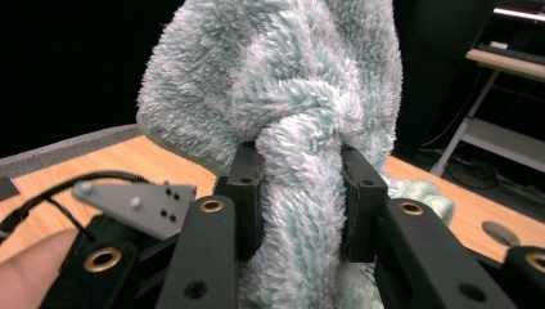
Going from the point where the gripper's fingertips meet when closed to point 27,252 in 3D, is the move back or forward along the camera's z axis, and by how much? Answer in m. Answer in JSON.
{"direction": "forward", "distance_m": 0.091}

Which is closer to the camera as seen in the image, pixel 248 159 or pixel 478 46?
pixel 248 159

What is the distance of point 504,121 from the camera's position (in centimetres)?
150.3

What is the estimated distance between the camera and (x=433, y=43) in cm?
135.3

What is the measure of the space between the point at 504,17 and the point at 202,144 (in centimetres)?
173.8

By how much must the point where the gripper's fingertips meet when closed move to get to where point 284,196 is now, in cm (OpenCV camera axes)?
(-0.5, 0.6, -2.5)

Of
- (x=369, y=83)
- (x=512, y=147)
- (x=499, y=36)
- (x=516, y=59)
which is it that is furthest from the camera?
(x=512, y=147)

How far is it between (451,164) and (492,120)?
0.40 meters

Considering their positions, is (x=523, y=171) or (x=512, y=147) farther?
(x=523, y=171)

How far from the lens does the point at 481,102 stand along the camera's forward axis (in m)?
1.53

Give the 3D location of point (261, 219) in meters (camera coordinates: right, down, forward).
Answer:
(-0.003, 0.020, 0.087)

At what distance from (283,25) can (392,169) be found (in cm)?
48.6

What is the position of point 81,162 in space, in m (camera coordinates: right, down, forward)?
(-0.286, 0.013, 0.416)

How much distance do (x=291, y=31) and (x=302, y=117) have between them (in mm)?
27

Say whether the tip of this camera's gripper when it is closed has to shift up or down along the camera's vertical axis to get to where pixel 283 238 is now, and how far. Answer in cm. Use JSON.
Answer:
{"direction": "down", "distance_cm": 1.9}

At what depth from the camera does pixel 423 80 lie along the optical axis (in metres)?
1.46

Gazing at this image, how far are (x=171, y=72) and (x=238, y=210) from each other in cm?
5.4

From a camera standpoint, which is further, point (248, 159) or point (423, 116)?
point (423, 116)

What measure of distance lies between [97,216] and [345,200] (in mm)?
193

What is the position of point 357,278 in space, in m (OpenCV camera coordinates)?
(0.029, 0.041, 0.092)

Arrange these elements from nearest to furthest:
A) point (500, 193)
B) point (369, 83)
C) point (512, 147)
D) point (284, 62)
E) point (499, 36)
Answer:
point (284, 62) → point (369, 83) → point (499, 36) → point (512, 147) → point (500, 193)

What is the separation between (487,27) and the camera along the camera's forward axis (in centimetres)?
134.1

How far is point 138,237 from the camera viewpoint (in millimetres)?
174

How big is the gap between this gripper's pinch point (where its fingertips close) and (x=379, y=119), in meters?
0.05

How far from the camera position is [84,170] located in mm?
403

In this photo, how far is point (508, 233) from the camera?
1.356 ft

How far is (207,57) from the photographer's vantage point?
0.307 feet
